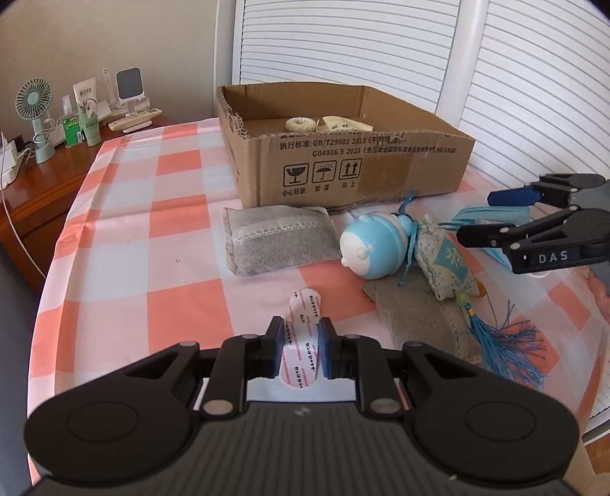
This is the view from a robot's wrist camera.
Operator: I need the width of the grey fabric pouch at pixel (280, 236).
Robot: 48 millimeters
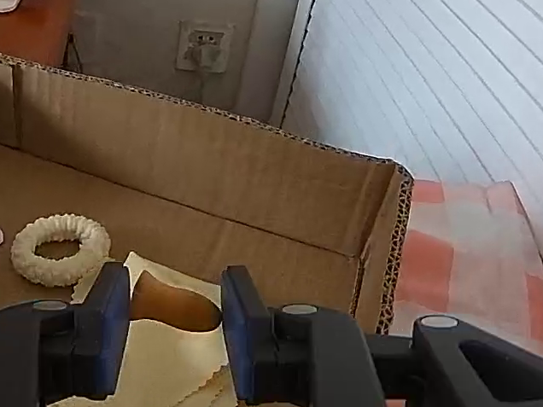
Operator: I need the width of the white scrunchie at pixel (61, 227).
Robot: 46 millimeters
